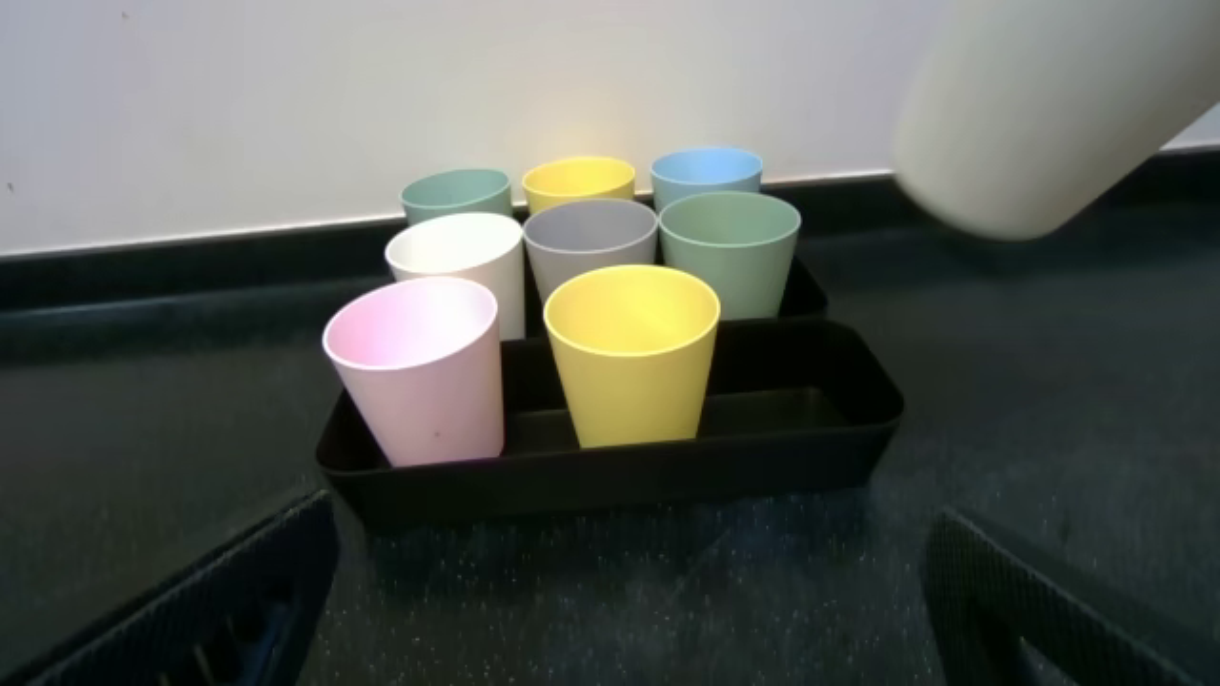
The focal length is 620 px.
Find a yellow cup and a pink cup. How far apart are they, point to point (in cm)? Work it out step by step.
Yellow cup: at (633, 313), depth: about 33.1 cm
Pink cup: at (412, 334), depth: about 32.5 cm
Offset across the image: about 11.7 cm
Depth offset = 33.1 - 32.5 = 0.6 cm
Distance = sqrt(offset across the image^2 + depth offset^2) = sqrt(11.7^2 + 0.6^2) = 11.7 cm
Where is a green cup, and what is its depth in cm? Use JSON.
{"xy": [731, 229], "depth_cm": 41.0}
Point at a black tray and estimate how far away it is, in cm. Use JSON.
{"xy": [803, 408], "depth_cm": 36.2}
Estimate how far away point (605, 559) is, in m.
0.29
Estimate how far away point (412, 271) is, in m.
0.34
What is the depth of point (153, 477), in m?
0.36
